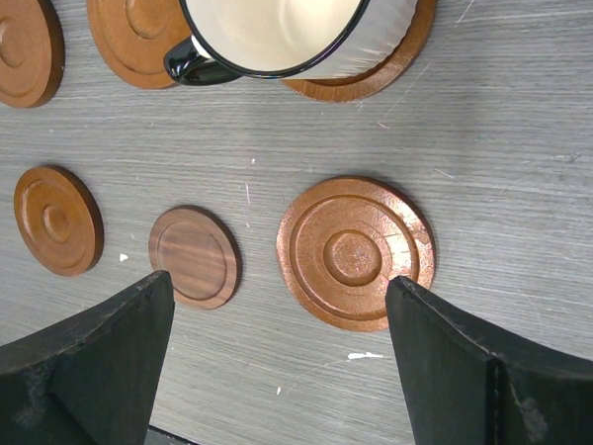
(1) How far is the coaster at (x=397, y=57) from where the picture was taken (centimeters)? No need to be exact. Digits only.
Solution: 24
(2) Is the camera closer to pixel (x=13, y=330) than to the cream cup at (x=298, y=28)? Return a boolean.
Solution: False
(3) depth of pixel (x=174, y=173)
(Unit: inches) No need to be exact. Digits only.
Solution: 13
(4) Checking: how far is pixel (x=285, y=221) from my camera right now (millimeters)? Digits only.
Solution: 302
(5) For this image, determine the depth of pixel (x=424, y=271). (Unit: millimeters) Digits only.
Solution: 271
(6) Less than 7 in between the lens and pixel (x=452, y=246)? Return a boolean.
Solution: False
